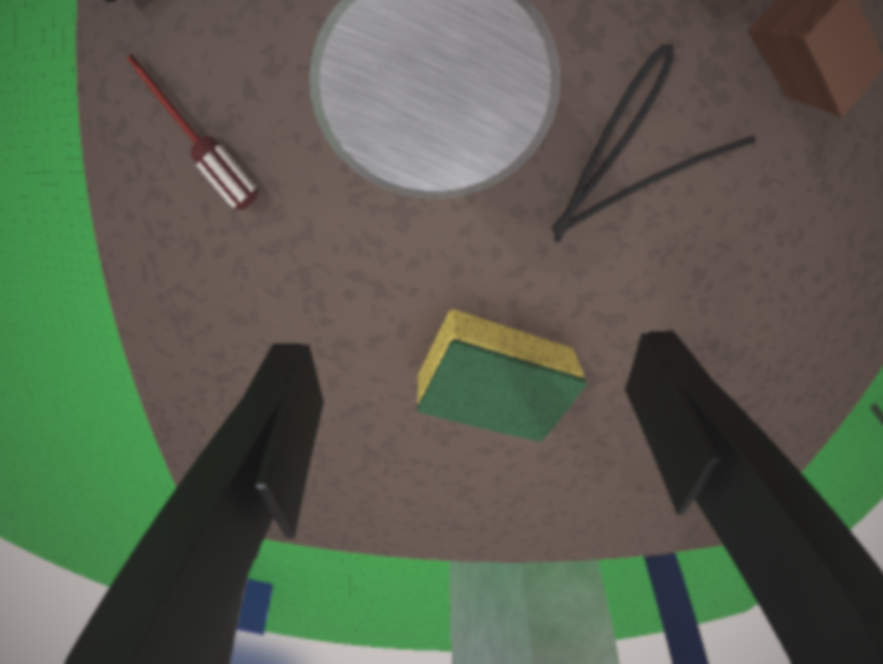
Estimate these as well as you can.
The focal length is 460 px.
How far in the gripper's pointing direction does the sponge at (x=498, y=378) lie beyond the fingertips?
0.118 metres
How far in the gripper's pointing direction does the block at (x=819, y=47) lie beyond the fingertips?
0.101 metres
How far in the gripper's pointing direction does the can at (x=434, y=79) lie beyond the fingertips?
0.045 metres
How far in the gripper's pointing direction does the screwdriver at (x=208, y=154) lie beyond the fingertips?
0.139 metres
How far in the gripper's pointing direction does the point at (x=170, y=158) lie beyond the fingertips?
0.156 metres
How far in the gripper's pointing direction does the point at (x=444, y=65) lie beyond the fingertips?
0.045 metres
